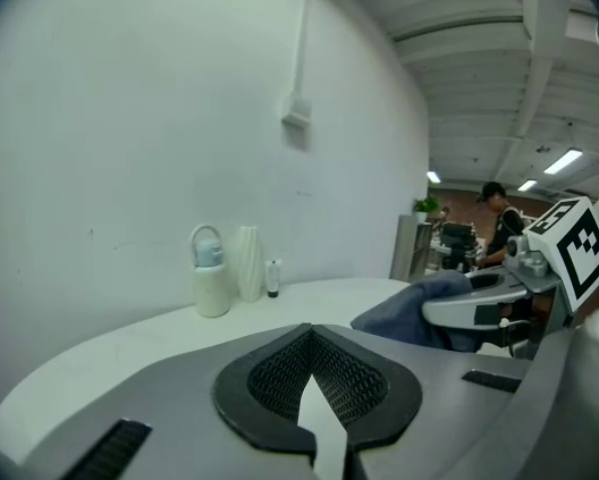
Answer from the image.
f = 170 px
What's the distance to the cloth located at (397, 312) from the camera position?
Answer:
6.2in
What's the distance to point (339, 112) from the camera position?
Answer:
24.1in
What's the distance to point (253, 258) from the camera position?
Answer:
17.0in
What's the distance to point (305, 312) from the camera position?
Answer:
17.4in
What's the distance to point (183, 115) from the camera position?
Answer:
12.3in
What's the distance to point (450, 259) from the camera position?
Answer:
102.1in
